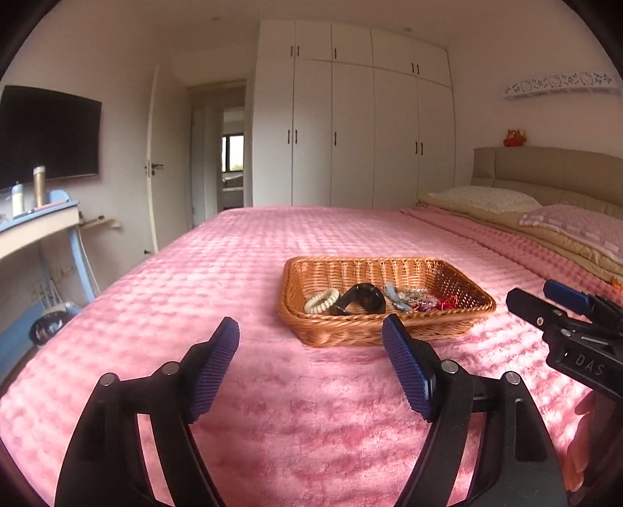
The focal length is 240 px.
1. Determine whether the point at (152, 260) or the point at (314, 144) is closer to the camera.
the point at (152, 260)
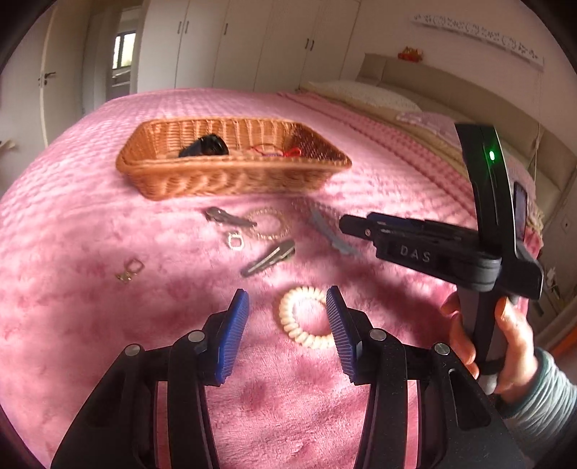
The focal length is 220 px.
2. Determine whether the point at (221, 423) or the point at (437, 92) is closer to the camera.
the point at (221, 423)
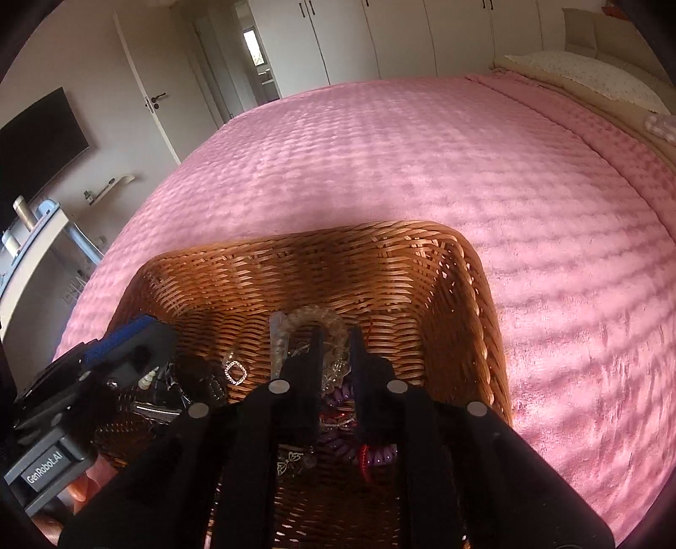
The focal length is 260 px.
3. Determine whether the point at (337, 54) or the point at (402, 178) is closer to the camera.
the point at (402, 178)
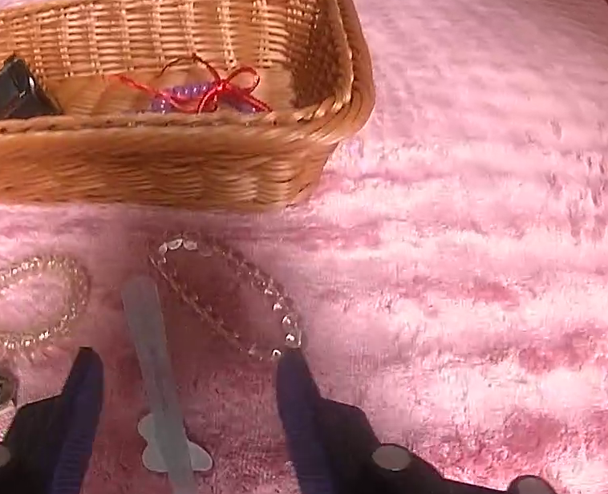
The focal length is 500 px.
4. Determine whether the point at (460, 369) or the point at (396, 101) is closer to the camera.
the point at (460, 369)
